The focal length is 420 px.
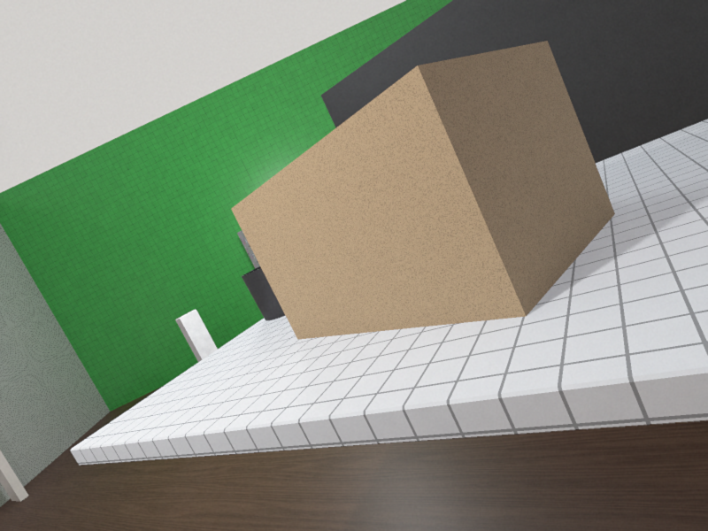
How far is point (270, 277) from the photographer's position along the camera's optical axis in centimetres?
62.4

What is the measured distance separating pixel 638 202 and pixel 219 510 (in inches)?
69.06

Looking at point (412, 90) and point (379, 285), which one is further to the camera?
point (379, 285)

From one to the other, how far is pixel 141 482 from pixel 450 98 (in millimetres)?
2614

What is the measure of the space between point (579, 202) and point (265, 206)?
37.4cm

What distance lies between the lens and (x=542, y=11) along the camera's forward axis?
1.166 metres

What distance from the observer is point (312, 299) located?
0.569 m

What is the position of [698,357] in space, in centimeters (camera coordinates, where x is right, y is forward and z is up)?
(17.4, 21.3, -4.6)

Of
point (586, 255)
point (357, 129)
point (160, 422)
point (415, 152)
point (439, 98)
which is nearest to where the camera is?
point (439, 98)

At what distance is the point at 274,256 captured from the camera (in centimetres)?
59.0

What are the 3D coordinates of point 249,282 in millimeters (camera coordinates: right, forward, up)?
(-231, 927, -38)

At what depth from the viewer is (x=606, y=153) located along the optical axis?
1207mm

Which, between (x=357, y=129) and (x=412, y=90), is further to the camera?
(x=357, y=129)

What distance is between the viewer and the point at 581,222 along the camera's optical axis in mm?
451

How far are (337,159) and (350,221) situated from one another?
67 millimetres

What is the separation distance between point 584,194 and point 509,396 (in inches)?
12.20

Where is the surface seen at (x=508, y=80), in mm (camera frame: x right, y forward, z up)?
(150, 411, 180)

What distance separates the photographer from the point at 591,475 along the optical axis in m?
1.016

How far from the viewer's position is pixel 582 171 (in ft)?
1.569

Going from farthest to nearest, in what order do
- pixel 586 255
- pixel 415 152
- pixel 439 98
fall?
pixel 586 255 → pixel 415 152 → pixel 439 98

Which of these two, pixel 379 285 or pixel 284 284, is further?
pixel 284 284

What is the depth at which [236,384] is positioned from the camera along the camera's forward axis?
1.840ft

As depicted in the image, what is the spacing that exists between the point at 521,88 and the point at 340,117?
1.211 meters
